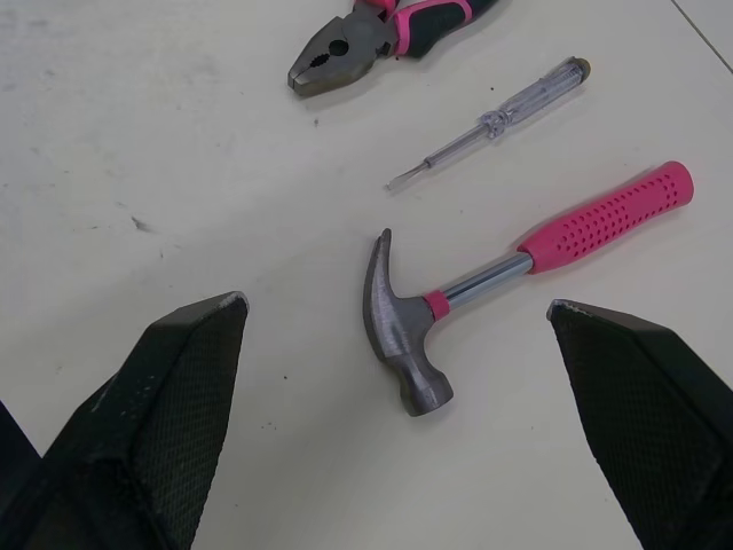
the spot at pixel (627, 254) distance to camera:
22.2 centimeters.
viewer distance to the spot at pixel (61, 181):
17.8 centimeters.
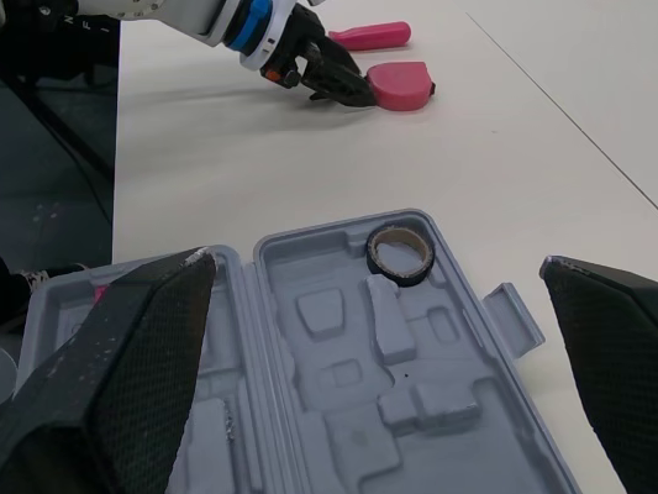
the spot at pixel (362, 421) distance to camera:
24.6 centimeters.
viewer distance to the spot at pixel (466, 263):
31.7 centimeters.
